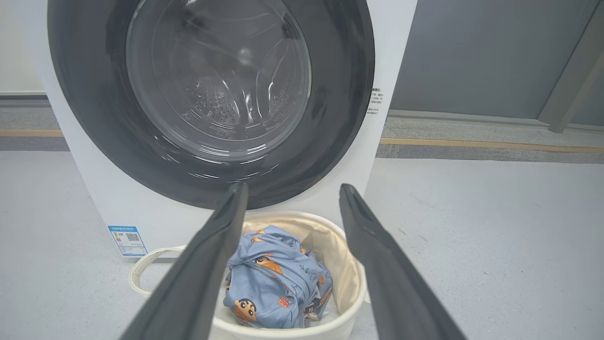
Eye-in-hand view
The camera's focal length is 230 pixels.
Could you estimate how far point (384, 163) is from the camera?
~131.7 cm
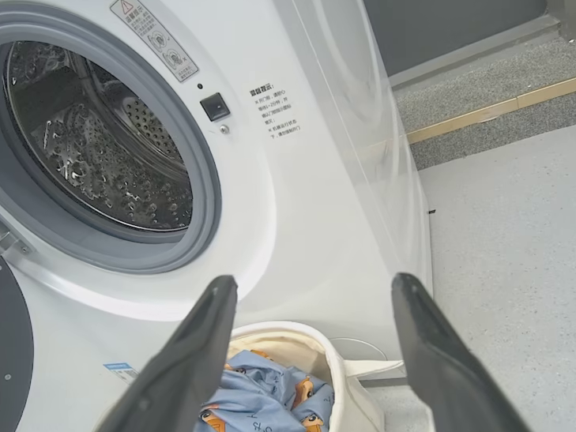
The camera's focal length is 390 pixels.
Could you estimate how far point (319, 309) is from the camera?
~52.9 cm
